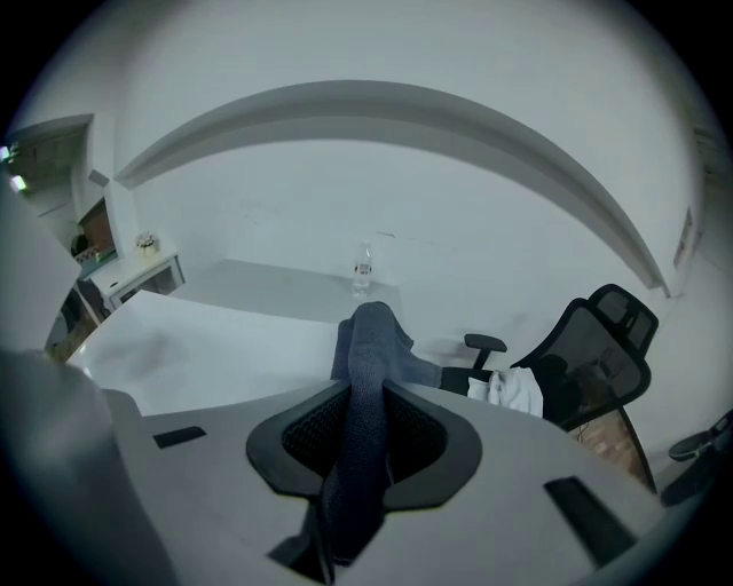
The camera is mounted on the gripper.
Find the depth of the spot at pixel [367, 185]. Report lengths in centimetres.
58.8 centimetres from the camera.
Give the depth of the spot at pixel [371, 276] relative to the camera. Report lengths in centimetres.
Close to 77.7 centimetres.
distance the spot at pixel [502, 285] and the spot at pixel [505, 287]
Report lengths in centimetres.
Around 2.7 centimetres, point to point.
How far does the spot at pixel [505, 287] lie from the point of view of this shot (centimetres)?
Roughly 70.4 centimetres.
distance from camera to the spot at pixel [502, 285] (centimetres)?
Depth: 70.1 centimetres.
